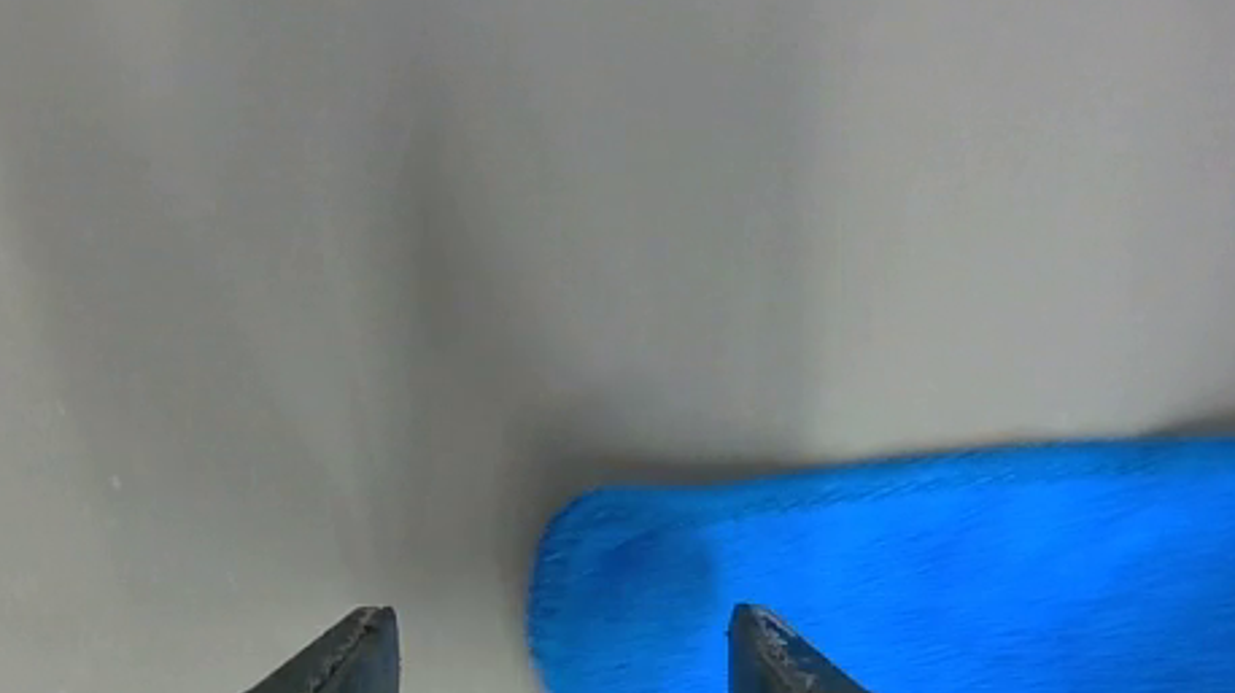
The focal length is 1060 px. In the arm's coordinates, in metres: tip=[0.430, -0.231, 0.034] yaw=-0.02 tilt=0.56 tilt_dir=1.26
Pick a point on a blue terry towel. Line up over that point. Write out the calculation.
Blue terry towel: at (1147, 624)
Going straight down, the gripper lands at: (545, 595)
Offset right in the picture ≈ 0.104 m
Offset up in the picture ≈ -0.013 m
Picture right, in the arm's axes = (cos(yaw), sin(yaw)) = (cos(-0.02), sin(-0.02)) = (1.000, -0.020)
Picture up, in the arm's axes = (-sin(yaw), cos(yaw)) = (0.020, 1.000)
Move = offset right × picture right + offset up × picture up = 0.104 × (1.000, -0.020) + (-0.013) × (0.020, 1.000) = (0.104, -0.015) m
Goal = tip + move = (0.430, -0.231) + (0.104, -0.015) = (0.534, -0.246) m
Distance to move = √(0.104² + (-0.015)²) = 0.105 m
Lined up to begin with (within 0.02 m)? 0.105 ≥ 0.02, so no
